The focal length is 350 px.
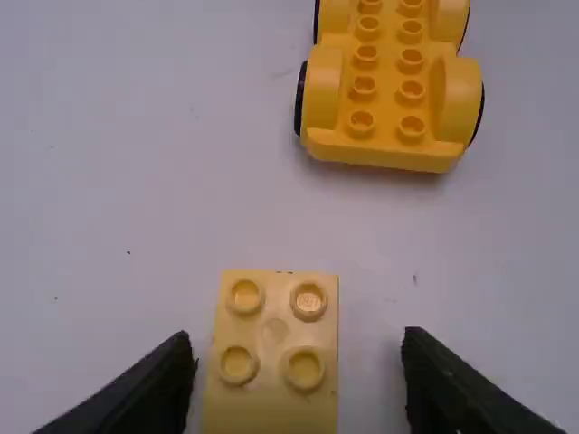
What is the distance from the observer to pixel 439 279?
4.56 inches

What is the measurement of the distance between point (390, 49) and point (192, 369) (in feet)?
0.417

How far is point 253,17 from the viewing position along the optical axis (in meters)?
0.175

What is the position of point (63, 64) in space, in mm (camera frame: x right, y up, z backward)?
(-109, 73, -163)

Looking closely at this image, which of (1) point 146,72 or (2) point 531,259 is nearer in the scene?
(2) point 531,259

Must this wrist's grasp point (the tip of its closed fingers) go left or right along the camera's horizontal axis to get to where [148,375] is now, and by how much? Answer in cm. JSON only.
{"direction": "left", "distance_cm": 2.9}

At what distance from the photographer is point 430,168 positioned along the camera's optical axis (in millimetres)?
119

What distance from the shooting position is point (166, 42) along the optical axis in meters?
0.168

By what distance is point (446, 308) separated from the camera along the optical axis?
112 millimetres

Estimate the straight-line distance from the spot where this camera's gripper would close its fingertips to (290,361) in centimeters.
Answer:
0.8

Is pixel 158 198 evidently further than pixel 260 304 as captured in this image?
Yes

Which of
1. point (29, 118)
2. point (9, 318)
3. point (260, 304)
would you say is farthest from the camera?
point (29, 118)

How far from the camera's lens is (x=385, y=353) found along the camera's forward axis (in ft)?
0.349

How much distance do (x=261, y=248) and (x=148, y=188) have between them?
5.0 centimetres

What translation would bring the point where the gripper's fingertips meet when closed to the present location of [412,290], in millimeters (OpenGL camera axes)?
(37, 12, -20)

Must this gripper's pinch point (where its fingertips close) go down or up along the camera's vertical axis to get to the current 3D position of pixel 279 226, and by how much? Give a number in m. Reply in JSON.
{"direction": "up", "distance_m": 0.032}

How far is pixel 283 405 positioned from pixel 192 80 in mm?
137

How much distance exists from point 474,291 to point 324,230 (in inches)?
2.09

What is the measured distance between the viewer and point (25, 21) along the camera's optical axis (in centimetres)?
17.6

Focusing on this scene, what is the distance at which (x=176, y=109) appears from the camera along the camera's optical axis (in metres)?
0.150

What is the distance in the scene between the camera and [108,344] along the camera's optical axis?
0.109 metres

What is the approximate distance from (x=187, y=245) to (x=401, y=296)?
74 millimetres

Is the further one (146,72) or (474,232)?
(146,72)

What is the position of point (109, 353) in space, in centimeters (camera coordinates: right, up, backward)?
(-5.8, -4.1, -10.8)

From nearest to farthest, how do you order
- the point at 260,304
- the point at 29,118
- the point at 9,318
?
the point at 260,304 < the point at 9,318 < the point at 29,118

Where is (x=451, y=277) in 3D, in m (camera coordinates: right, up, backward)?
(0.051, -0.019, -0.116)

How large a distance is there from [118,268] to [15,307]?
3.4 centimetres
